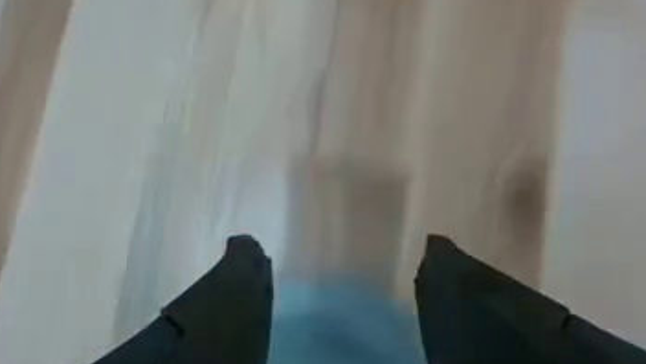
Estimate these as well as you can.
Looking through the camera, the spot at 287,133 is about twenty centimetres away.
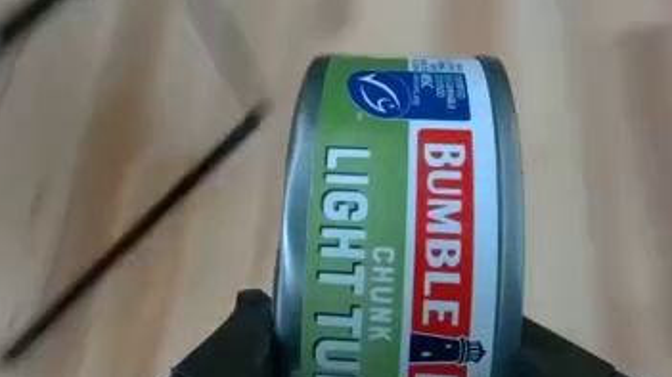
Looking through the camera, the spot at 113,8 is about forty-four centimetres away.
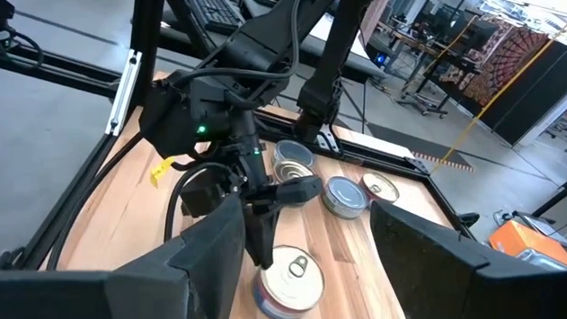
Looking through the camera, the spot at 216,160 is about thirty-one centimetres away.
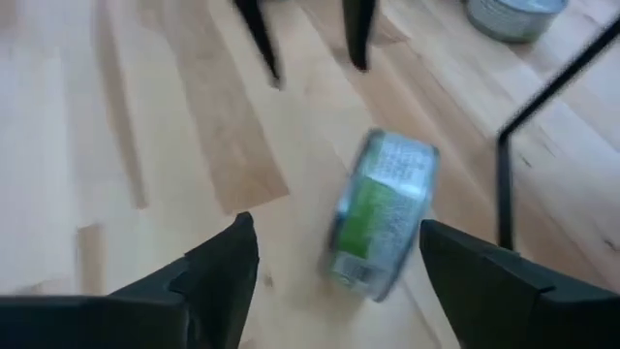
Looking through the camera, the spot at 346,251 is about fourteen centimetres away.
